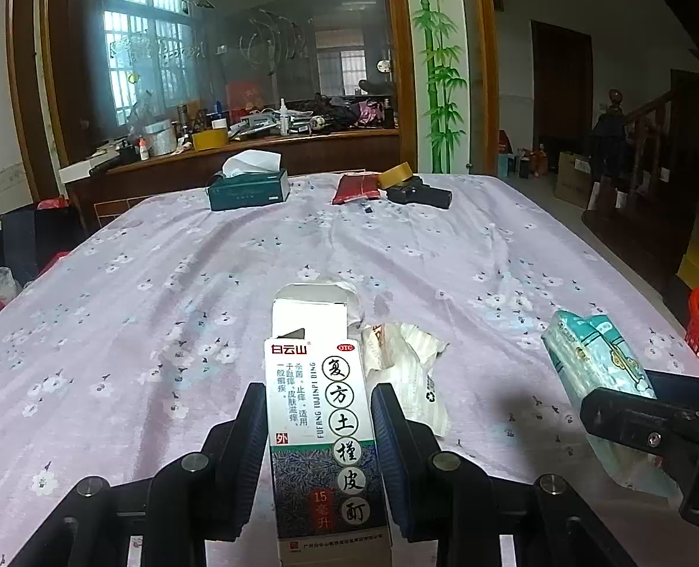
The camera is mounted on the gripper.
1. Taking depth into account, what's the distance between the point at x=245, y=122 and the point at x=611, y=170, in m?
2.891
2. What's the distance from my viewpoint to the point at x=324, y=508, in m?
0.090
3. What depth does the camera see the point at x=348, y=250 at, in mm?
454
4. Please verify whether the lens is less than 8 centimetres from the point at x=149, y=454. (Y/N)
N.
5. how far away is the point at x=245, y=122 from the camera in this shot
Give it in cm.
103.8
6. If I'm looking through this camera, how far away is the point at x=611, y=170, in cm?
232.9
